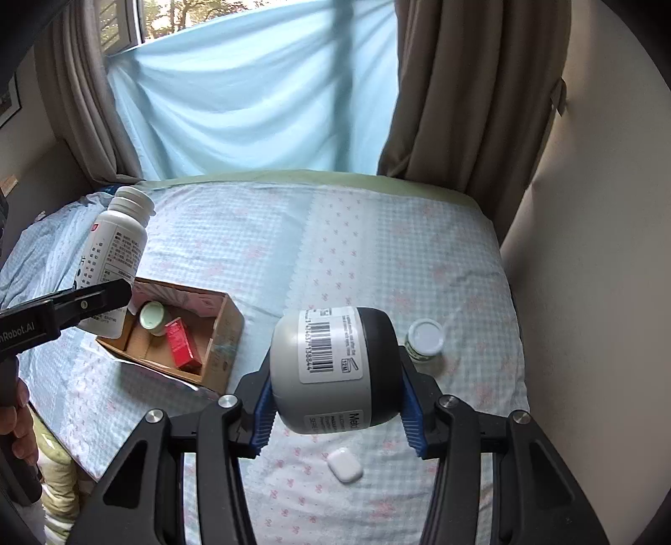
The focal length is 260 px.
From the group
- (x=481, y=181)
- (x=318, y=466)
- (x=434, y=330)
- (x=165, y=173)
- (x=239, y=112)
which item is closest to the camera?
(x=318, y=466)

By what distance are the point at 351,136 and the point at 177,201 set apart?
65.8cm

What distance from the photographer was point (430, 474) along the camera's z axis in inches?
12.51

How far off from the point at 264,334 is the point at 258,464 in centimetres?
24.6

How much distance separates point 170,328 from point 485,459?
2.111ft

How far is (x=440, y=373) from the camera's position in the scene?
41.7 centimetres

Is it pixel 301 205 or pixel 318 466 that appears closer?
pixel 318 466

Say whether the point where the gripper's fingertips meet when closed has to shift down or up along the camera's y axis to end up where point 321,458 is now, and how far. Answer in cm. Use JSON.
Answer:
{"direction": "down", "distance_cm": 23.9}

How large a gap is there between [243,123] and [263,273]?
0.693m

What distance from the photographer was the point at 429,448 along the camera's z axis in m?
0.061

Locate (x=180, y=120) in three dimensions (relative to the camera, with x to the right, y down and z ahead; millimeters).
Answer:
(-669, -718, 781)

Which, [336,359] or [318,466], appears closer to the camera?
[336,359]

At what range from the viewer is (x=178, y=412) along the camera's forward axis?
38.1 cm

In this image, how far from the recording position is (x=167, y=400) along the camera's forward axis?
0.391 meters

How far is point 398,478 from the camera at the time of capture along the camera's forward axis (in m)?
0.320

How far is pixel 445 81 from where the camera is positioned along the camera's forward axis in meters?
0.430

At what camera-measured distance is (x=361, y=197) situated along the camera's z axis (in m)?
0.665

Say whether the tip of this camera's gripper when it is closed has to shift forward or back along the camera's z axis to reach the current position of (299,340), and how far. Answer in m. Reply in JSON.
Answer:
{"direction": "back", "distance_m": 0.042}

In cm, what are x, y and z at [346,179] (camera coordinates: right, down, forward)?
(3.0, -32.2, 71.8)

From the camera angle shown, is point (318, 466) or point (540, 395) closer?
point (318, 466)

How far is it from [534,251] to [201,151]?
4.349 ft

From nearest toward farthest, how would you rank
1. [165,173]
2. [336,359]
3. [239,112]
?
1. [336,359]
2. [239,112]
3. [165,173]

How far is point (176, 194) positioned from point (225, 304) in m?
0.606

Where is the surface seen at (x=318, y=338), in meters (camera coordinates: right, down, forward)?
(-0.006, 0.017, 0.087)

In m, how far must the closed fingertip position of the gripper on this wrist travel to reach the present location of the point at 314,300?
0.382

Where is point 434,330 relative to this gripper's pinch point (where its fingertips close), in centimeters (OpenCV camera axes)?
(16.7, 3.7, 28.5)

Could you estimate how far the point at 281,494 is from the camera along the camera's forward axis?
0.309m
